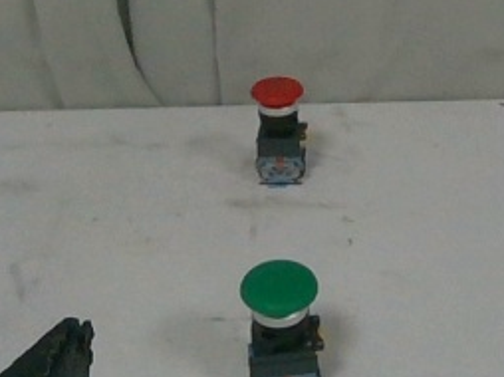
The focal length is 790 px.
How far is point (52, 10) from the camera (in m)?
0.634
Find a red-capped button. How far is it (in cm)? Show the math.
Location: (278, 90)
Edge pixels: (251, 92), (302, 92)
Size in the image = 302 - 251 = 51 px
Actual size ≈ 3.7 cm
Distance from the camera = focal length · actual size / size in the image = 790 · 3.7 / 51 = 57.3 cm
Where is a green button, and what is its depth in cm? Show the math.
Location: (278, 288)
Edge pixels: (241, 289), (316, 289)
Size in the image = 316 - 241 = 75 px
Actual size ≈ 3.6 cm
Distance from the camera = focal length · actual size / size in the image = 790 · 3.6 / 75 = 37.9 cm
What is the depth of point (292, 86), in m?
0.573
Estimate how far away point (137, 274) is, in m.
0.513
